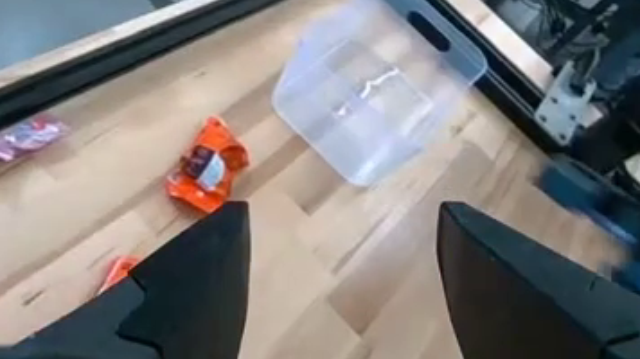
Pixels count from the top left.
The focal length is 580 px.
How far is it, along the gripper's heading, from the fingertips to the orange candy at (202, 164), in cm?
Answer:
About 29 cm
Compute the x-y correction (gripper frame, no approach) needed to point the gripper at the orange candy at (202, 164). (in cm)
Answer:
Left 8 cm, down 11 cm
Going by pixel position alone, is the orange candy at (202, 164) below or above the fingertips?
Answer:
Above
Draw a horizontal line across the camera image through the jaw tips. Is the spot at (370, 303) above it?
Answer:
No
